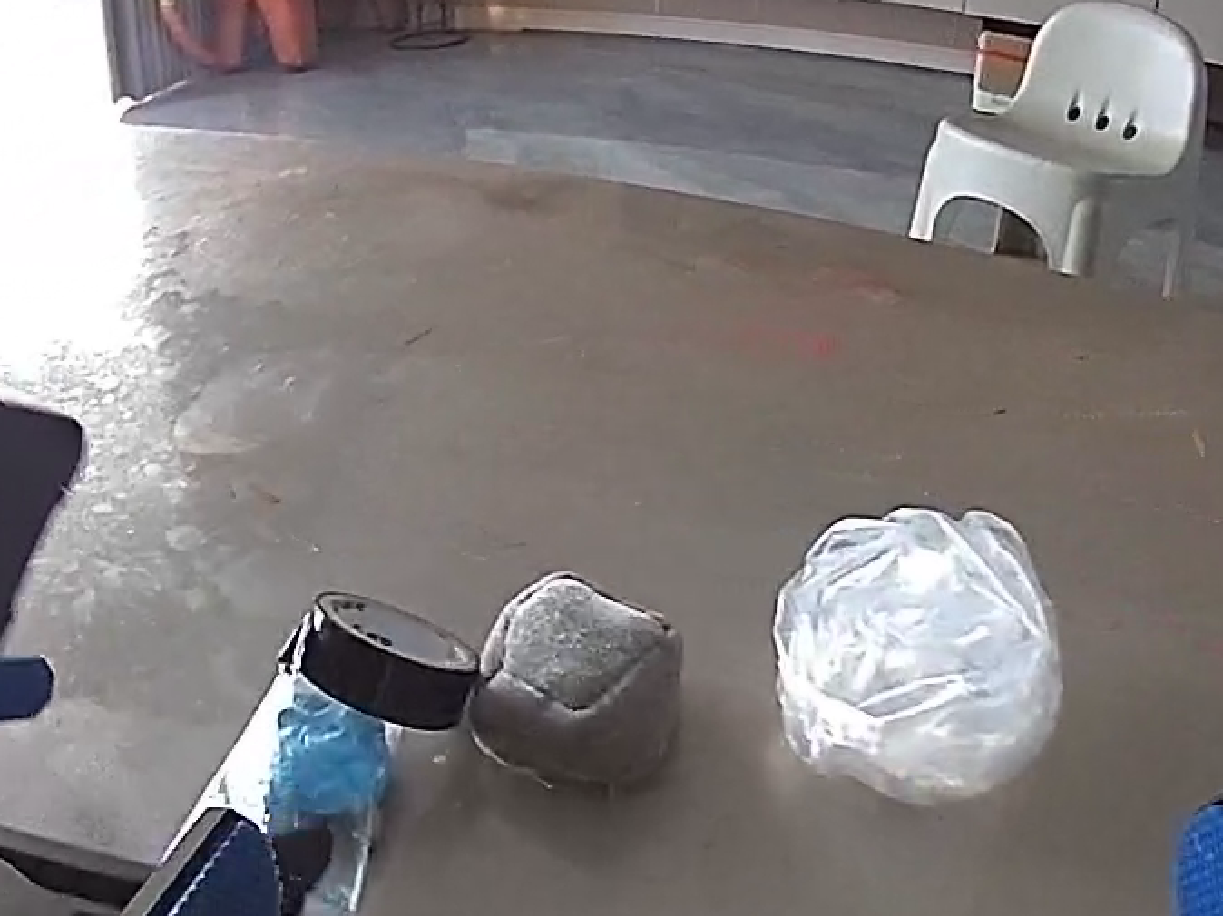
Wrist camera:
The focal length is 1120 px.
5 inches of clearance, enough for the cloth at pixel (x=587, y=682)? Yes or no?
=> yes
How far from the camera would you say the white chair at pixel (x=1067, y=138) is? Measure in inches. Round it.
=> approx. 54 inches
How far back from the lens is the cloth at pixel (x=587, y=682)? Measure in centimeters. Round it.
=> approx. 27 centimeters
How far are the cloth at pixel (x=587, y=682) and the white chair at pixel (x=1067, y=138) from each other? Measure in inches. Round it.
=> approx. 52 inches
